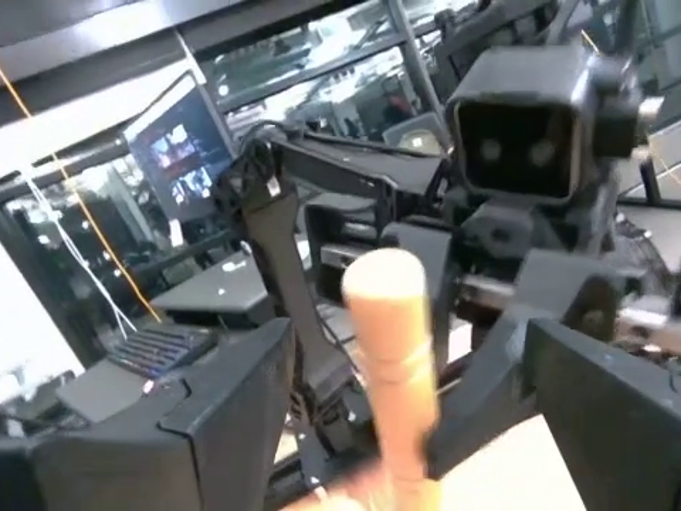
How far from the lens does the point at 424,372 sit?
0.11 m

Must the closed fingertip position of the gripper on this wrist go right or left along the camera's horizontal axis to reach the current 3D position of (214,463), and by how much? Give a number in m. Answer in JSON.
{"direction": "left", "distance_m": 0.036}

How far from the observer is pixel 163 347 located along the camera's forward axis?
1.18 metres

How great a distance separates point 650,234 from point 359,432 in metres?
2.79

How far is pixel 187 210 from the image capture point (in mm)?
1423

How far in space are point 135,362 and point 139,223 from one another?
2.72 meters

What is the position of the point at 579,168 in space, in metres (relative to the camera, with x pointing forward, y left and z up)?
(0.155, -0.084, 0.030)

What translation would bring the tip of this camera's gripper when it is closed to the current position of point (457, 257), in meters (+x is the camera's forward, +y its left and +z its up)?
(0.074, -0.028, 0.018)

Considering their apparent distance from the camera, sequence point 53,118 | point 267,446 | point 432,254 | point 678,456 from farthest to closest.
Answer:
point 53,118 → point 432,254 → point 267,446 → point 678,456

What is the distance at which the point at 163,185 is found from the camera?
4.787 feet

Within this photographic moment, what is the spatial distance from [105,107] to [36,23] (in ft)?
1.99

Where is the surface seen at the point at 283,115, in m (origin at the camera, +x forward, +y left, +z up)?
(3.790, 0.456, 1.134)

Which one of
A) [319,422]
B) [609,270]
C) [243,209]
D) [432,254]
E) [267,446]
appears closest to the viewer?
[267,446]

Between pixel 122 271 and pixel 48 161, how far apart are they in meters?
0.93

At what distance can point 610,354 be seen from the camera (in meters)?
0.08

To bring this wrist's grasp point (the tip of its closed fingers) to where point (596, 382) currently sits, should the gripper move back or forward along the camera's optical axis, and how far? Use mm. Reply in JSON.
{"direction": "back", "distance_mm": 33}

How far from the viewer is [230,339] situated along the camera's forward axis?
1.09m

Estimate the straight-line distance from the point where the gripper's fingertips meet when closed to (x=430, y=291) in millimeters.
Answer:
60

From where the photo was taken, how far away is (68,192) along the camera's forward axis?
3501 millimetres

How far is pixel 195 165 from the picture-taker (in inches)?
49.78

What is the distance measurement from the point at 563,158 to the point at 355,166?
191 millimetres

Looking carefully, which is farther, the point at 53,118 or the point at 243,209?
the point at 53,118

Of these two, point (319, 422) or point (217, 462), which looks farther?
point (319, 422)

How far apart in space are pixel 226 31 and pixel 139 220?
156.4 centimetres

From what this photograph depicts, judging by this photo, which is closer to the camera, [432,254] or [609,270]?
[609,270]

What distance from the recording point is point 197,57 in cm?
355.1

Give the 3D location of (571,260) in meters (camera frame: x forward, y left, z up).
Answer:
(0.141, -0.073, -0.002)
